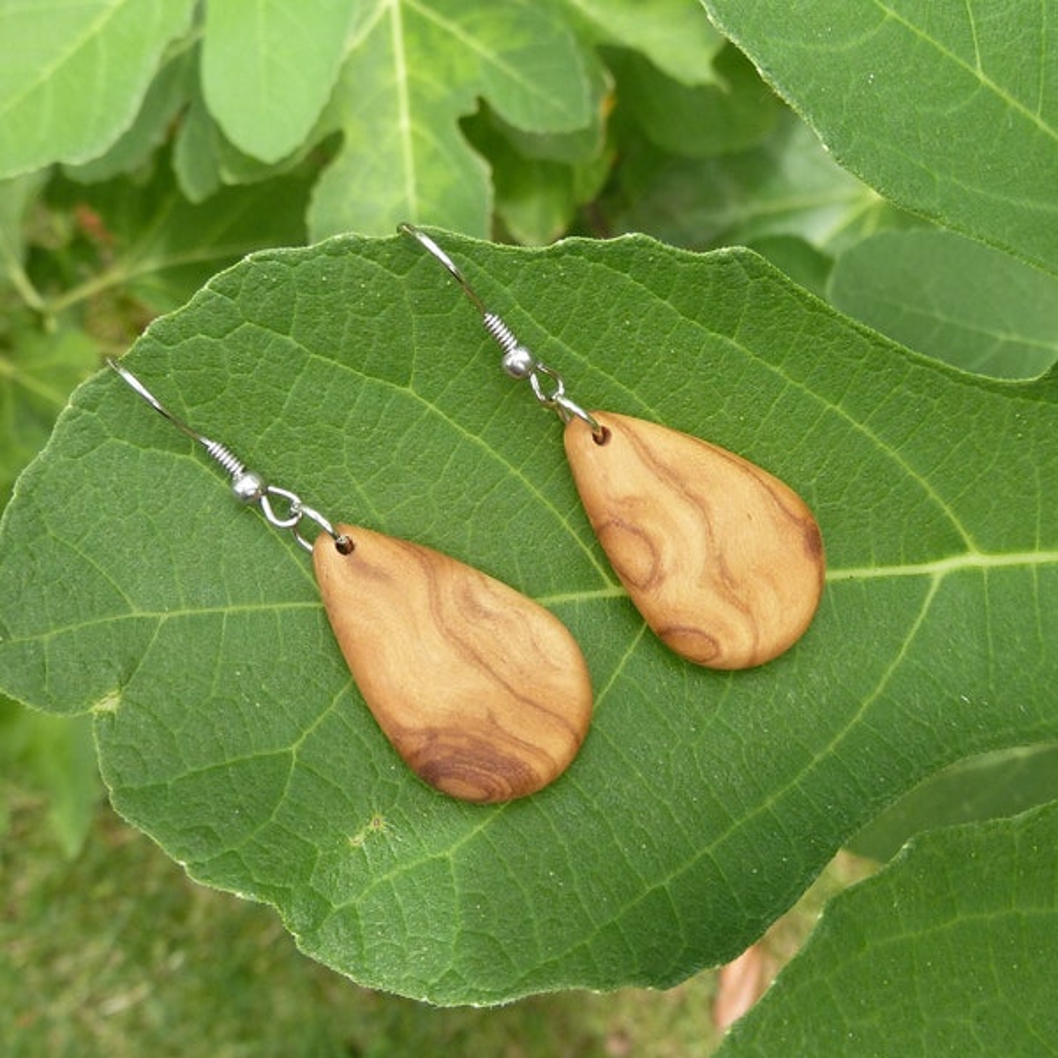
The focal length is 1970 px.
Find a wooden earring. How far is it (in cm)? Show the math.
Position in the image: (434, 649)
Edges: (110, 360), (565, 769)
Size in the image = √((565 - 110)² + (769 - 360)²) = 612 px
Real size ≈ 5.5 cm
Depth = focal length · real size / size in the image = 1970 · 5.5 / 612 = 17.7 cm
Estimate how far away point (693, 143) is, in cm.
23.4
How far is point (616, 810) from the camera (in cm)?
17.9
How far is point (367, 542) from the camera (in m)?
0.176
